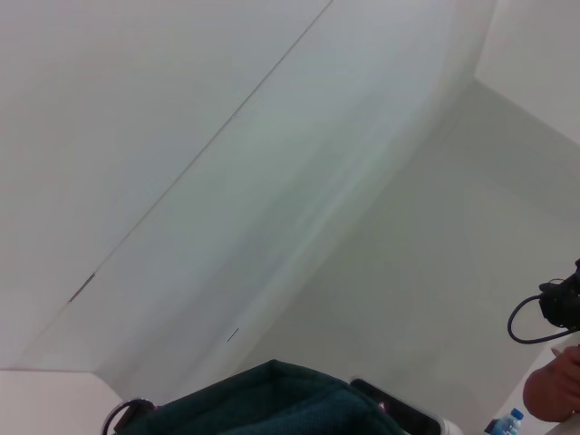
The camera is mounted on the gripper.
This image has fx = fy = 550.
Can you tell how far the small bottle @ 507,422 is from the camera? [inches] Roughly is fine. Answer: ~60 in
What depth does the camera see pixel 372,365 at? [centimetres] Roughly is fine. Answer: ~159 cm
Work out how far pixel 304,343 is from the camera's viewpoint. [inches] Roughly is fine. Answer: ~63 in
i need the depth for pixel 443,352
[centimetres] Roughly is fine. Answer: ~159 cm
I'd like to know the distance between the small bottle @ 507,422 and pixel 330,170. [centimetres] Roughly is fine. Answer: ~94 cm
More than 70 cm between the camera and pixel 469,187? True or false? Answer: True
